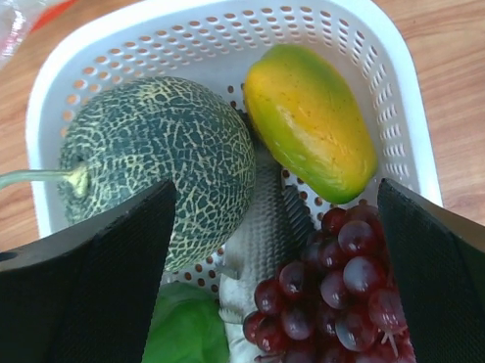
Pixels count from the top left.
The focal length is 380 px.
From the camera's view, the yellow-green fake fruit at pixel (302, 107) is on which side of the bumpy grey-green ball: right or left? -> Right.
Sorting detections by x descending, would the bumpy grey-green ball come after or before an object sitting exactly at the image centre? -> After.
